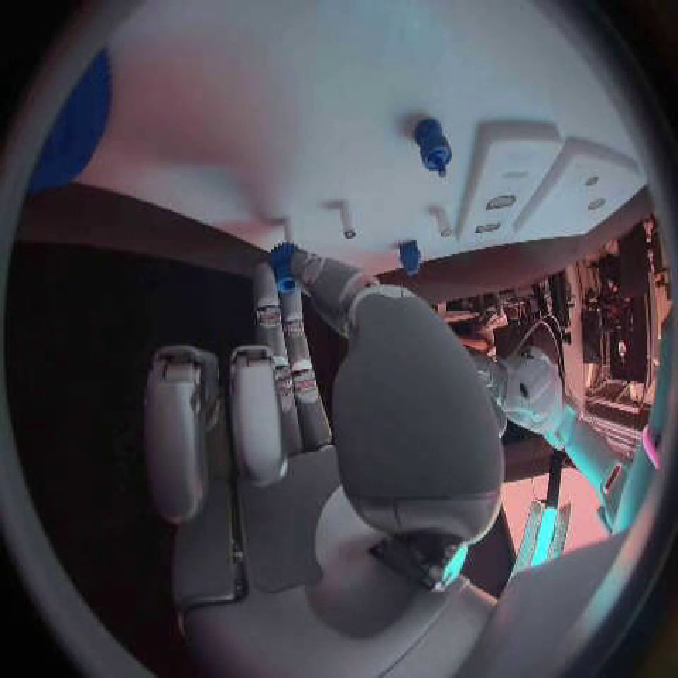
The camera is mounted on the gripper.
The estimated depth of the spot at pixel (192,254) from the camera is 12.5cm.
The distance from the camera to the spot at pixel (310,170) comes out to 8.3cm.
The image puts the spot at pixel (454,256) at a depth of 21.2cm.
